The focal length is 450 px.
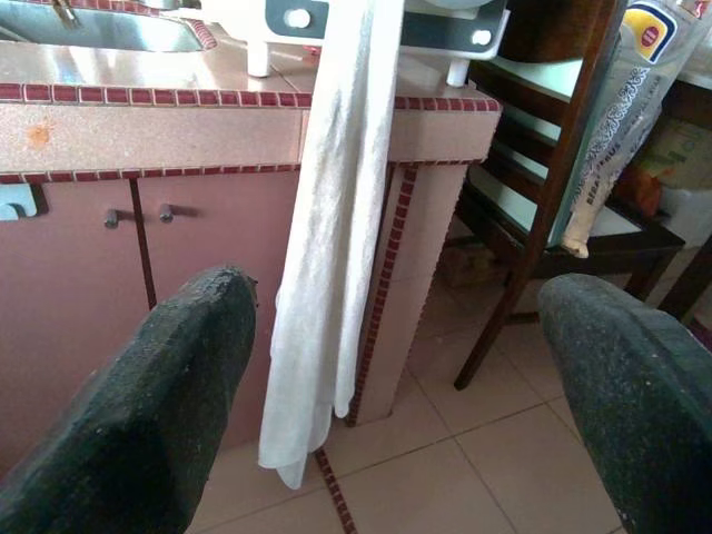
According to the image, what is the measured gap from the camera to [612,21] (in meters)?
0.611

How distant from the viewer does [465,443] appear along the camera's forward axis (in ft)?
3.275

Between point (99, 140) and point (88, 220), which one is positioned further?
point (88, 220)

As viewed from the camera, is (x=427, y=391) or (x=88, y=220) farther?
(x=427, y=391)

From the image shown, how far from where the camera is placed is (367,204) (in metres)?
0.523

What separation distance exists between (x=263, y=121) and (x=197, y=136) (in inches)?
2.68

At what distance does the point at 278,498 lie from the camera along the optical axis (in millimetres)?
863

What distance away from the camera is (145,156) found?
442mm

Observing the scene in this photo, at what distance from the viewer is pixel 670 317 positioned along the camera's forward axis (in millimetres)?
75

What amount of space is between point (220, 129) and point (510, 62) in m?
0.587

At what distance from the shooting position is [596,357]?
7.9 centimetres

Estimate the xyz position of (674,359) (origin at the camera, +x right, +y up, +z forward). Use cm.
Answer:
(4.7, -1.5, 6.5)

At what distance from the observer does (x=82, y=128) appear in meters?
0.406

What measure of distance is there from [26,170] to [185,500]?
1.491 ft

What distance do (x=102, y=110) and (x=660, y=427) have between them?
0.465m

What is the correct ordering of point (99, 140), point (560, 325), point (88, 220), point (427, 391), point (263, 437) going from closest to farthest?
1. point (560, 325)
2. point (99, 140)
3. point (88, 220)
4. point (263, 437)
5. point (427, 391)

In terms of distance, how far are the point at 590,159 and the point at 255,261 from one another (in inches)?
25.50

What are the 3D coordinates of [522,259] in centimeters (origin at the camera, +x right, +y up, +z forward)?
(32.6, 0.0, 88.4)

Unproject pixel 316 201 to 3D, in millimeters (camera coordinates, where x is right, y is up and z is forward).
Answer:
(-46, 66, 508)

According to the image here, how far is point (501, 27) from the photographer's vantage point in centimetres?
55.0

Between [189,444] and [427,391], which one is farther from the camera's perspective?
[427,391]

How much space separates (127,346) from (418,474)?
3.218 ft

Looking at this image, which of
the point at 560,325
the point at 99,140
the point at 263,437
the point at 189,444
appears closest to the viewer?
the point at 189,444
